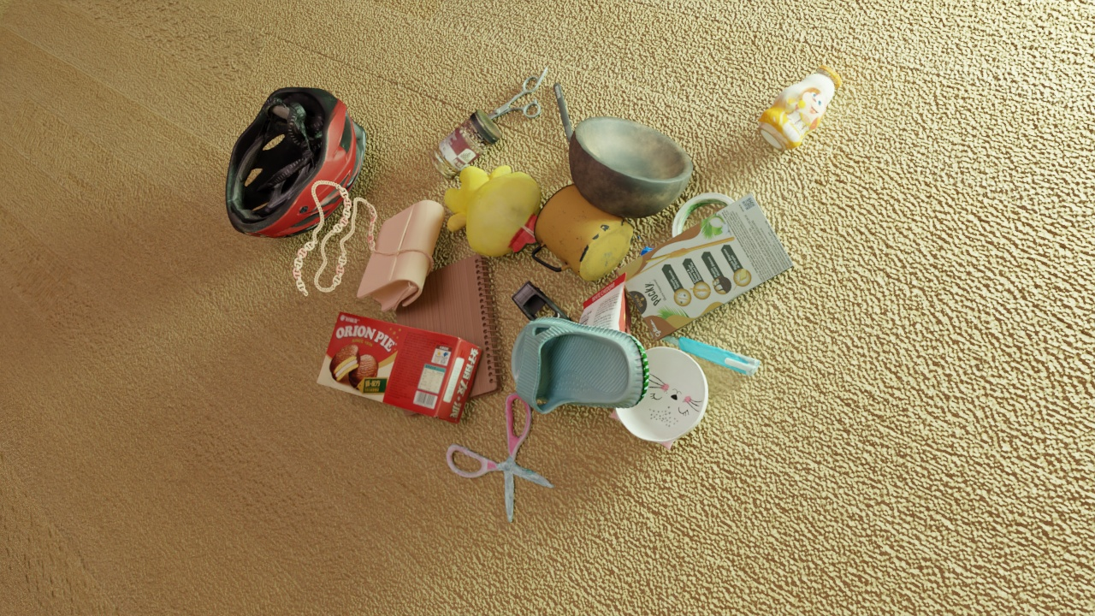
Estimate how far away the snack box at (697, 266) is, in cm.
96.5
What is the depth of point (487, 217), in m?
1.096
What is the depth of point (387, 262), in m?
1.071
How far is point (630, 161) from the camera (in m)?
0.988
